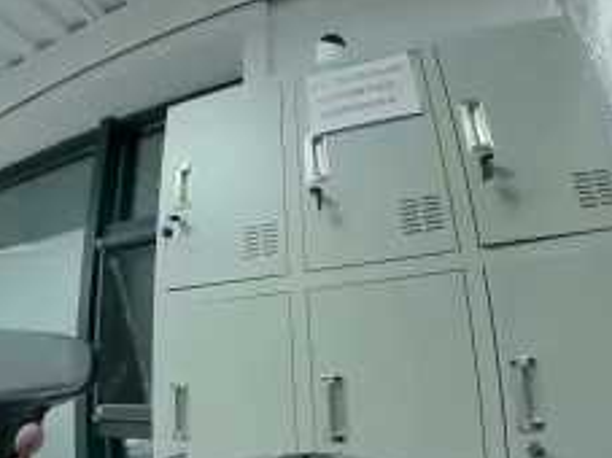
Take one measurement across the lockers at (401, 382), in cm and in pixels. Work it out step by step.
True size ~ 25.7 cm
Endpoints: (313, 388), (477, 377)
Size in pixels = sqrt((477 - 313)**2 + (388 - 377)**2) = 164 px
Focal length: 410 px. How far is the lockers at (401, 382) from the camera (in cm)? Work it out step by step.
Depth = focal length * true size / size in pixels = 410 * 25.7 / 164 = 64.2 cm
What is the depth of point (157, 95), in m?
1.91
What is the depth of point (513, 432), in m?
0.54
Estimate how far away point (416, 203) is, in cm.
66.7
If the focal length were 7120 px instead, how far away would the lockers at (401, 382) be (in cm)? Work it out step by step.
Depth = focal length * true size / size in pixels = 7120 * 25.7 / 164 = 1115.8 cm
